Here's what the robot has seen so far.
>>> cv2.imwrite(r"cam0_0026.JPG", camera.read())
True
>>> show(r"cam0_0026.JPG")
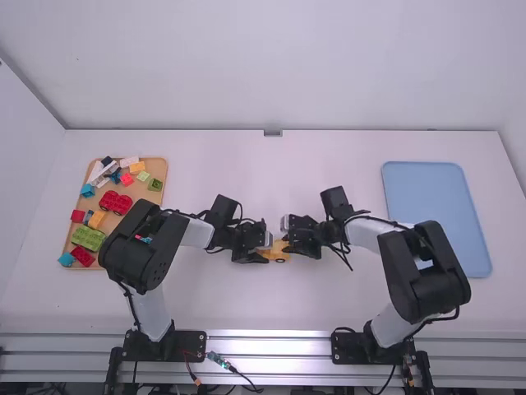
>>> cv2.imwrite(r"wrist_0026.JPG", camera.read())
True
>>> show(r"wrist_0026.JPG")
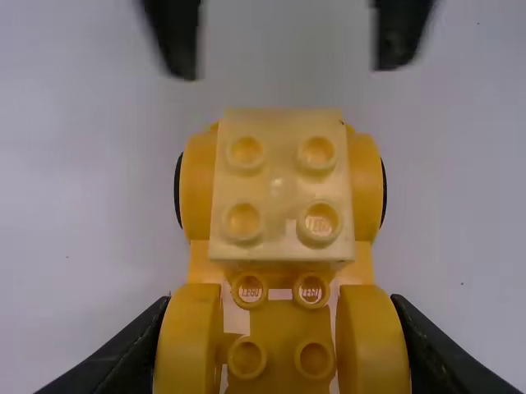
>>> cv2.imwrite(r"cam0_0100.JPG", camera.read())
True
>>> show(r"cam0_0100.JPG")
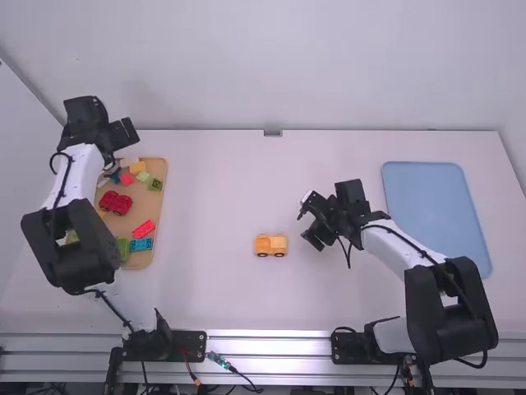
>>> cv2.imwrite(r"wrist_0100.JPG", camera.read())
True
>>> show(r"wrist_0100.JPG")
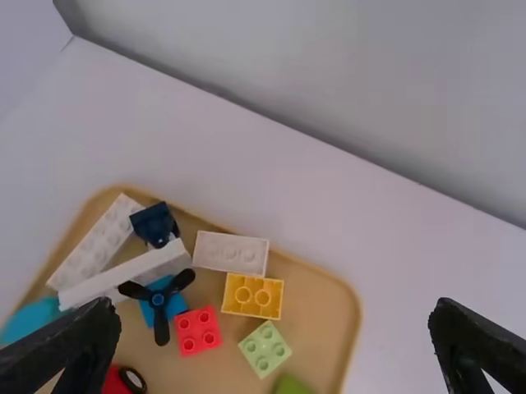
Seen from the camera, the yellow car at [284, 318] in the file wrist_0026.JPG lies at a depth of 8.2 cm.
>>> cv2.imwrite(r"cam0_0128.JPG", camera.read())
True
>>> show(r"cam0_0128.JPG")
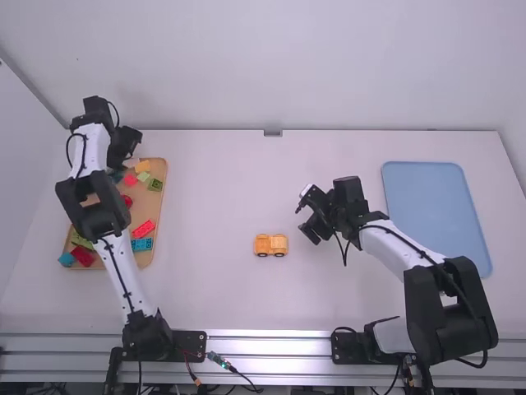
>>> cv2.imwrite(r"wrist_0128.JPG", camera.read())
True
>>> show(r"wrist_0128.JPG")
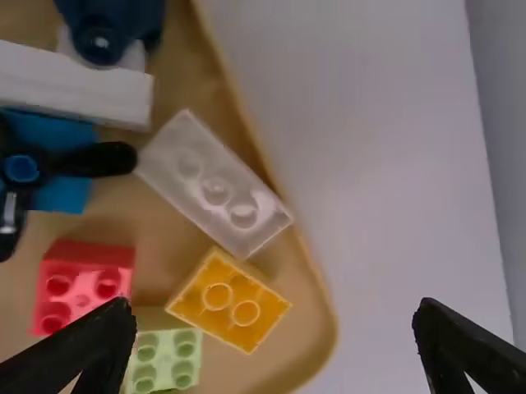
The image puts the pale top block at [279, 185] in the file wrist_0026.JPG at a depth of 7.6 cm.
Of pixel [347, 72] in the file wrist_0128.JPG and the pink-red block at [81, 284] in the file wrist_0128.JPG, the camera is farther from pixel [347, 72] in the file wrist_0128.JPG.
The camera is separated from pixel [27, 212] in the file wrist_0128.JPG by 12.9 cm.
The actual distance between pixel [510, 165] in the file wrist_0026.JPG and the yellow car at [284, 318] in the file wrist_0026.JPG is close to 10.9 cm.
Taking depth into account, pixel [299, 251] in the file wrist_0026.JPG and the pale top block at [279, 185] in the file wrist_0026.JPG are 1.6 cm apart.
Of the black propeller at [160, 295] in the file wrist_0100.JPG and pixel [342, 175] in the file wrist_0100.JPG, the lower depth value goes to the black propeller at [160, 295] in the file wrist_0100.JPG.
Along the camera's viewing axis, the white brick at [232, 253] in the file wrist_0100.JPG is 28.3 cm out.
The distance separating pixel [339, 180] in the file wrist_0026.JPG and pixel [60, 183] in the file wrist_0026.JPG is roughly 10.5 cm.
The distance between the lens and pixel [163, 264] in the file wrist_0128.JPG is 15.1 cm.
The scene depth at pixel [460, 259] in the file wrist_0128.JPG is 21.6 cm.
